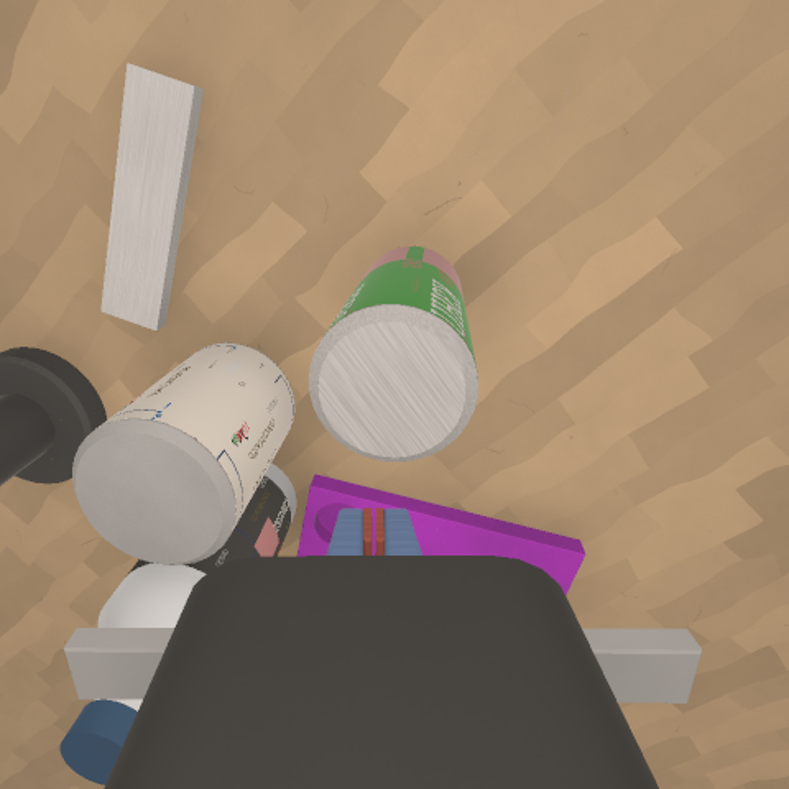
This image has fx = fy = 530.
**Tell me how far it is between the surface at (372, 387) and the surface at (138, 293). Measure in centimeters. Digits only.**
19.0

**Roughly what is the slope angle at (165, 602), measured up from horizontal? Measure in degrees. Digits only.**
61

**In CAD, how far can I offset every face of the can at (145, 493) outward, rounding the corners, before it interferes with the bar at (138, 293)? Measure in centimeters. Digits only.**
2.3

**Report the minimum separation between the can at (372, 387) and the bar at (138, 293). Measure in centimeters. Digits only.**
10.4

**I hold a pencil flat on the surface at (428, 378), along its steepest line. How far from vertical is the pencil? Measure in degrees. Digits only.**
90

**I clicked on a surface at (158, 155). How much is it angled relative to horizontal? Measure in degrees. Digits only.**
0

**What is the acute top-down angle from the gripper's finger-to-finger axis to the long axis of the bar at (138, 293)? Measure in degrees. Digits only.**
71

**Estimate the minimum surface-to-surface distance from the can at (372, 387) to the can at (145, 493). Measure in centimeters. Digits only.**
5.9

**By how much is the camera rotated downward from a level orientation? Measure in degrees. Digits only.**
66

